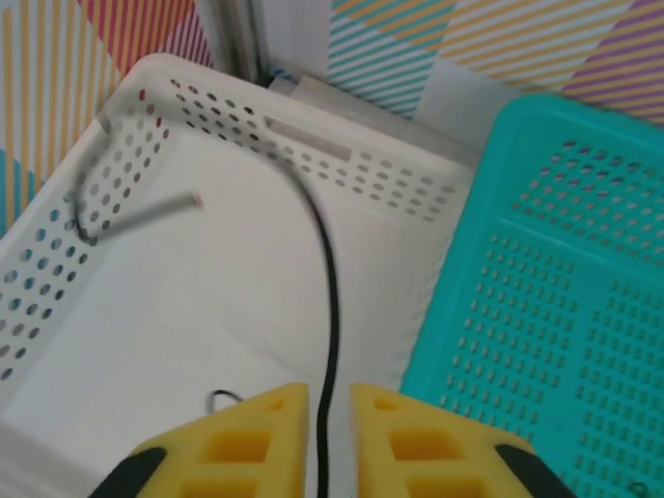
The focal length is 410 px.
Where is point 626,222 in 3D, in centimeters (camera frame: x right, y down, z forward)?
(21.8, -2.0, 29.3)

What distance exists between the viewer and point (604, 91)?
0.853 feet

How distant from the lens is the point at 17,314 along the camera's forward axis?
0.836 ft

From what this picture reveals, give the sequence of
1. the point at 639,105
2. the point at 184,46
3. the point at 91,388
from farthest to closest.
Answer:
1. the point at 184,46
2. the point at 91,388
3. the point at 639,105

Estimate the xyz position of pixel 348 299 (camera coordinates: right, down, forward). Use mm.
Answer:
(16, 37, 307)

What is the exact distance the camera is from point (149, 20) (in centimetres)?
27.7

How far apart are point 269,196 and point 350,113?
4.41 inches

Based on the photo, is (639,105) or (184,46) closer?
(639,105)

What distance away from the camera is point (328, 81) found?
1.236 feet

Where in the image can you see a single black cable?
[330,271]

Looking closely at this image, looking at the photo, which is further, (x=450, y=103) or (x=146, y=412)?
(x=450, y=103)

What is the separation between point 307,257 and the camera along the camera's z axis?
31.5 cm

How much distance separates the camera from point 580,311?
1.018ft

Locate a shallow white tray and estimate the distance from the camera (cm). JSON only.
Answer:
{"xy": [156, 78], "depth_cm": 28.5}

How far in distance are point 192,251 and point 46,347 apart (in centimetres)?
12.1

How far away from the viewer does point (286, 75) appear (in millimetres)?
392

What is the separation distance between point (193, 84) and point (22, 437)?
0.266 meters

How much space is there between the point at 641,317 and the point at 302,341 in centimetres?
26.1

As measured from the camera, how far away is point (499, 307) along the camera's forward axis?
1.011 feet
